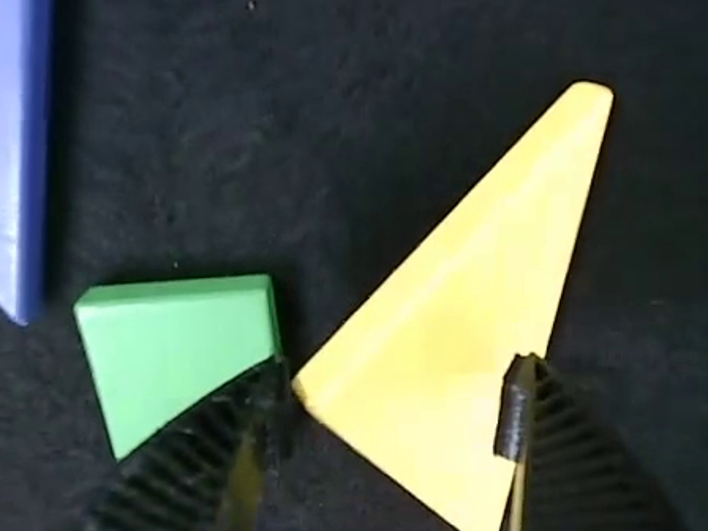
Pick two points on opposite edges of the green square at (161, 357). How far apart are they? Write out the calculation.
Actual span ≈ 3.5 cm
Edges: (91, 377), (275, 325)
Apparent span = √((275 − 91)² + (377 − 325)²) = 191 px
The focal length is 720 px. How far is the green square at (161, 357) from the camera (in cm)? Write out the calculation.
Distance from the camera = focal length × actual span ÷ apparent span = 720 × 3.5 ÷ 191 = 13.2 cm
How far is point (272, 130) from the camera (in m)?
0.12
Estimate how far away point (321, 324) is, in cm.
13.4
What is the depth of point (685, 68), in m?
0.11
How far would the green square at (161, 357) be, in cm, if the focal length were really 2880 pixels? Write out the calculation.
Distance from the camera = focal length × actual span ÷ apparent span = 2880 × 3.5 ÷ 191 = 52.8 cm
